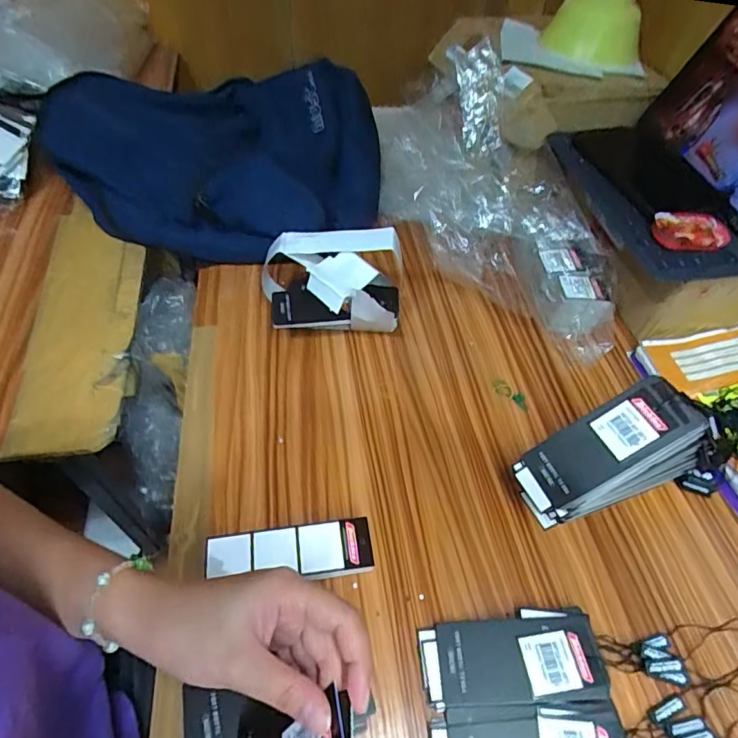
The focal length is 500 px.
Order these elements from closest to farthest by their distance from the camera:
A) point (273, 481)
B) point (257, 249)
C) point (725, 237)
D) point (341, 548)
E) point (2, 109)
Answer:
point (341, 548) < point (273, 481) < point (725, 237) < point (257, 249) < point (2, 109)

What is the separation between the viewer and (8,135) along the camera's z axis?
0.62m

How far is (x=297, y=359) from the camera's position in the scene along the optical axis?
50.9 centimetres

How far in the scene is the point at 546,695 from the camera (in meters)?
0.33

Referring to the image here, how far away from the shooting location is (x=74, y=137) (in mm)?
655

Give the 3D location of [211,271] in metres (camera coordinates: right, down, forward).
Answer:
(-0.182, -0.113, 0.572)

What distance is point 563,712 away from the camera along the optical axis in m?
0.32

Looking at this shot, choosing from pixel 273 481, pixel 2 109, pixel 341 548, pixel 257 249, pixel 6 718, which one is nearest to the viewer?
pixel 6 718

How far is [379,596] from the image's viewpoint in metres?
0.37

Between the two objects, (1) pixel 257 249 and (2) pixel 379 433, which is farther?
(1) pixel 257 249

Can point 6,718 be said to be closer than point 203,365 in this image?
Yes

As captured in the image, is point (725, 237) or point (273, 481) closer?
point (273, 481)

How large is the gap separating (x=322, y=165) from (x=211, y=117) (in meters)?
0.21

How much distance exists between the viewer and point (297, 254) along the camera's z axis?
1.602 feet

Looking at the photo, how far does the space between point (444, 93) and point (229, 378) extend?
36.5 centimetres

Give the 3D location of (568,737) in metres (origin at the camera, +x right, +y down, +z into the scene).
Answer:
(0.125, 0.231, 0.311)

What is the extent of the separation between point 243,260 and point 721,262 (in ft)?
1.67

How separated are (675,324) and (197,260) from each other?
55.9 cm

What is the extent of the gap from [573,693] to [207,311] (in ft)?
1.55

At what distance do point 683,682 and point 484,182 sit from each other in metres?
0.51

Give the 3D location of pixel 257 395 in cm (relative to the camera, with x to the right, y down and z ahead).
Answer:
(-10.7, 2.5, 47.6)

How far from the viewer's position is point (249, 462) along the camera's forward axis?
1.429 ft

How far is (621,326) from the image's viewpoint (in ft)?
1.75
